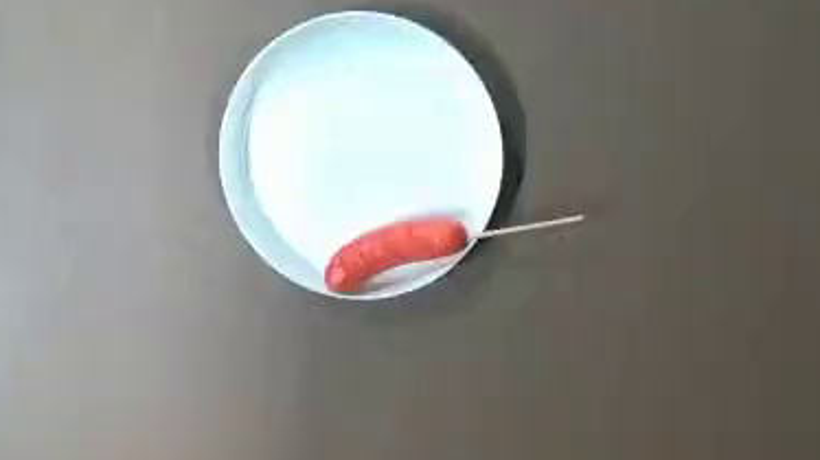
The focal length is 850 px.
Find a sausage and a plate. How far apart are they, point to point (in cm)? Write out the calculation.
Sausage: at (395, 253), depth ≈ 55.4 cm
Plate: at (286, 108), depth ≈ 55.5 cm
Offset across the image ≈ 11.9 cm
Depth offset = 55.5 − 55.4 = 0.1 cm
Total distance = √(offset across the image² + depth offset²) = √(11.9² + 0.1²) = 11.9 cm
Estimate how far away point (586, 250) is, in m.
0.578
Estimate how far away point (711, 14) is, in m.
0.532
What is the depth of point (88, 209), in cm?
58.5
